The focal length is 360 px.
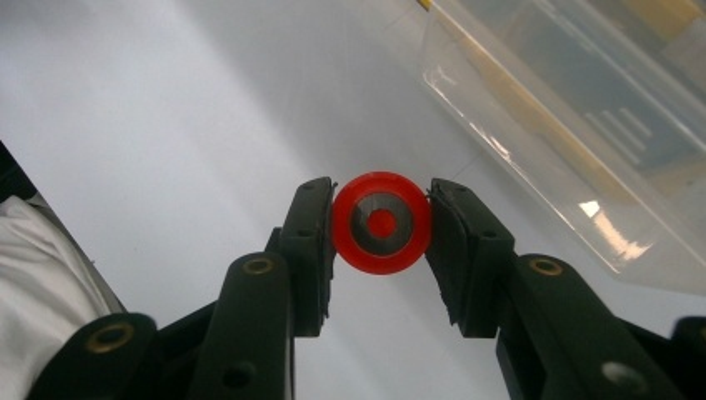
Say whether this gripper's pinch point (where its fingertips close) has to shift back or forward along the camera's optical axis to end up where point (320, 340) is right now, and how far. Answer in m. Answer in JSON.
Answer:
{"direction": "forward", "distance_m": 0.130}

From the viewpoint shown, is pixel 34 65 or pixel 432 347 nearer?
pixel 432 347

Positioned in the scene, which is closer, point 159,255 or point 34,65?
point 159,255

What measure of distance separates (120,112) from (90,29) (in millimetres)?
75

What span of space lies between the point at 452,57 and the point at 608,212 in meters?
0.16

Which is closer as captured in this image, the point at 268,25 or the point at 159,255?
the point at 159,255

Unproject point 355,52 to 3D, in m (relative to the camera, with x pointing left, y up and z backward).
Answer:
(-0.002, 0.113, -0.277)

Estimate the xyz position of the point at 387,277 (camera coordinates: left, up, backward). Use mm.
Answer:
(-24, -53, -249)

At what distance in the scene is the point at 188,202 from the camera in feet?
0.85

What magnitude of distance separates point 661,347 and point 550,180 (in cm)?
21.7

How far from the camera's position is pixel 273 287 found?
0.07 m

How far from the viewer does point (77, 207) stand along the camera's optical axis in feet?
0.84

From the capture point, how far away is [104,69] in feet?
0.90

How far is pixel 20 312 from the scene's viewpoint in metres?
0.31

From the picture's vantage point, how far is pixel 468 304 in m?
0.08

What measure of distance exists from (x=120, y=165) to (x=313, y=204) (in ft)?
0.77

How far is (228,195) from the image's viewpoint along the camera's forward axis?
0.26 metres

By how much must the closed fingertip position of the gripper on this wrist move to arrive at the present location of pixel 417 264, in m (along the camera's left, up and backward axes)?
(-0.036, -0.038, -0.138)

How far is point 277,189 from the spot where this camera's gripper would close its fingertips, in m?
0.16

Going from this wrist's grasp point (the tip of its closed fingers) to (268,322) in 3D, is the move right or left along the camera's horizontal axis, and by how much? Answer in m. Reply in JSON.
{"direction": "left", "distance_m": 0.022}

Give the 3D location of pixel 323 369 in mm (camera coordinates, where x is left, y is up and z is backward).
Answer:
(19, -112, -239)

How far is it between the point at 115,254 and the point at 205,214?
0.07 metres

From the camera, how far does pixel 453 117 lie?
267mm

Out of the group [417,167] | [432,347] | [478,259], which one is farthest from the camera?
[417,167]

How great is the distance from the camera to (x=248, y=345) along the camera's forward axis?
0.05 m

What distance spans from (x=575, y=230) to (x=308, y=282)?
24.1 centimetres

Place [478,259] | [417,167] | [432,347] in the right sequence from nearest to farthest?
[478,259] < [432,347] < [417,167]
